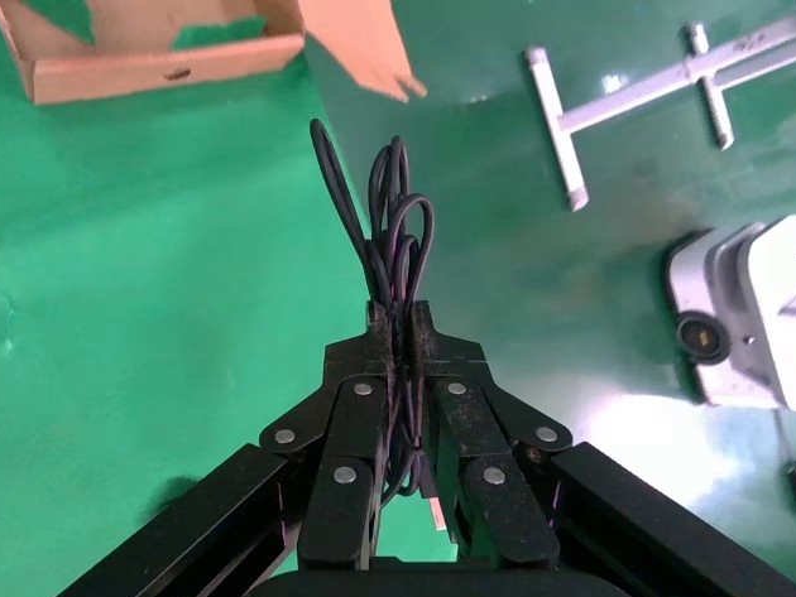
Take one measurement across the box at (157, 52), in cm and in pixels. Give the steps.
True size ~ 30.2 cm
Endpoints: (10, 52), (406, 52)
Apparent size = 406 - 10 = 396 px
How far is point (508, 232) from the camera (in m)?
0.536
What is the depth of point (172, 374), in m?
0.370
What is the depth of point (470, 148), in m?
0.517
